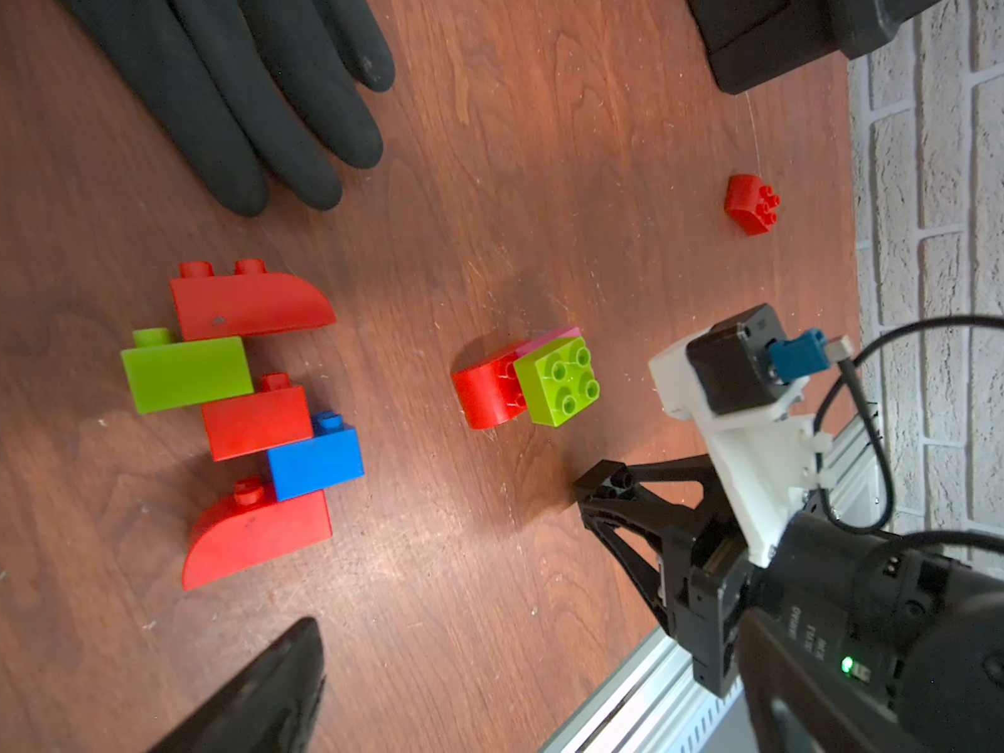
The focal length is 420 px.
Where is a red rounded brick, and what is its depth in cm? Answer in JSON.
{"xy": [490, 394], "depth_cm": 22.4}
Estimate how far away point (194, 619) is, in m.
0.169
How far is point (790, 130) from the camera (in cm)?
44.7
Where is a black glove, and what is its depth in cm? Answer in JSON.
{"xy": [233, 97], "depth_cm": 15.0}
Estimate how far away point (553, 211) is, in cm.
26.5
